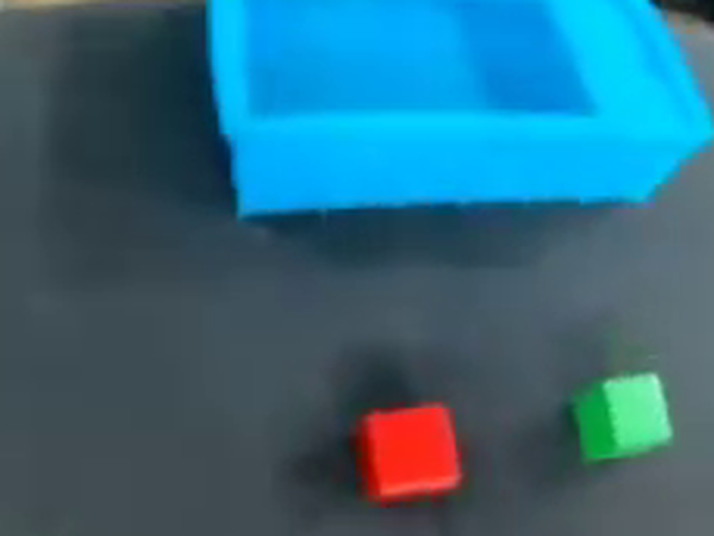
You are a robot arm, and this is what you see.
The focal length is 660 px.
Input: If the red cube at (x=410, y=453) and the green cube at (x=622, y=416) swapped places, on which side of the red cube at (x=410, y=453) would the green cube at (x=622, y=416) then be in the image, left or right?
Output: Left
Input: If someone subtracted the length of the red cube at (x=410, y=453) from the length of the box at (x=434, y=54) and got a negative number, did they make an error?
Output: Yes
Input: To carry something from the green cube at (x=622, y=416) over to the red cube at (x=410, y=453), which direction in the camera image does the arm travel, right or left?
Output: Left
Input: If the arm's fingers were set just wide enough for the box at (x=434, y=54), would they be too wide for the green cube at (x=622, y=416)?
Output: Yes
